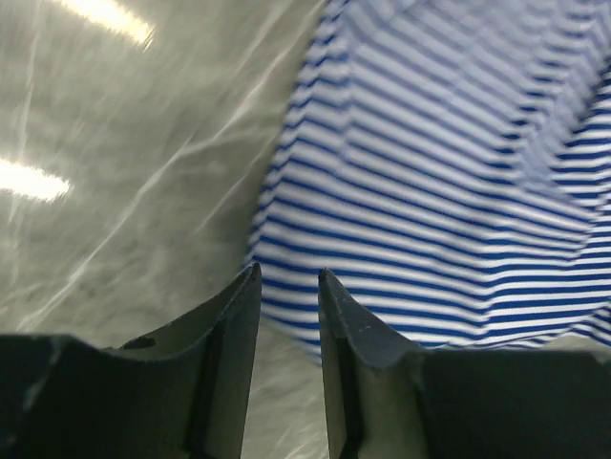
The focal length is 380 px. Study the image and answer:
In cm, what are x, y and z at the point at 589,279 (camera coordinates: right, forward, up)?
(25.9, 33.5, -4.3)

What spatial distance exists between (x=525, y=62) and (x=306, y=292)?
0.19m

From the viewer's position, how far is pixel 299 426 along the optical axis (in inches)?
9.79

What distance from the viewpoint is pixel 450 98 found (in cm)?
21.1

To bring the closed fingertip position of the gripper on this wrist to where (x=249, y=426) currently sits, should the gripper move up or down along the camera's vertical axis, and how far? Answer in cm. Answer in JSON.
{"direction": "down", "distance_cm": 10.4}

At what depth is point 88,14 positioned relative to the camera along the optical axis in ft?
0.44

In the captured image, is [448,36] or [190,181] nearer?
[190,181]

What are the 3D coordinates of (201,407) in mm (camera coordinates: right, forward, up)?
(-18, 65, -31)

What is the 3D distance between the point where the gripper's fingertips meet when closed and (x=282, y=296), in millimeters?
64

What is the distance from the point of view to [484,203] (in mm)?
251

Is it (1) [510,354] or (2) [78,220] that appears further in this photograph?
(2) [78,220]

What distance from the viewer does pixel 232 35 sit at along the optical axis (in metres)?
0.16

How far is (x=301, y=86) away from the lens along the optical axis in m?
0.17

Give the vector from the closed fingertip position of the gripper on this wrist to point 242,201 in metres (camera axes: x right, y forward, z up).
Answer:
(-0.024, 0.033, 0.033)

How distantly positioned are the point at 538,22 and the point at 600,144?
121mm

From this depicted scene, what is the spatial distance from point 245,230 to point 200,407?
0.419 feet

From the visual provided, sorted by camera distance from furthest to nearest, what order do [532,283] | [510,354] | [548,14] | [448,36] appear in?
[532,283]
[548,14]
[448,36]
[510,354]

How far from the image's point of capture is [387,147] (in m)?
0.21

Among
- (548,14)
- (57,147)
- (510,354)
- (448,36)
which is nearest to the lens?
(510,354)

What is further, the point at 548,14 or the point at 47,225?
the point at 548,14

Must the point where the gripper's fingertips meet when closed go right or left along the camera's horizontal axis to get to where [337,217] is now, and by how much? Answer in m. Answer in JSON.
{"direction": "right", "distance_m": 0.024}

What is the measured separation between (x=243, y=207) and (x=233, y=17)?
8.2 centimetres

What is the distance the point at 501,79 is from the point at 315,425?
9.90 inches

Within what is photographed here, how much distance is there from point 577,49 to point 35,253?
12.82 inches

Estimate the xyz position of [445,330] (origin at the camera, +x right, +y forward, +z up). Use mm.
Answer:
(106, 279, -74)

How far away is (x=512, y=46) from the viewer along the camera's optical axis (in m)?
0.22

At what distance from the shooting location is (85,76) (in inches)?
5.55
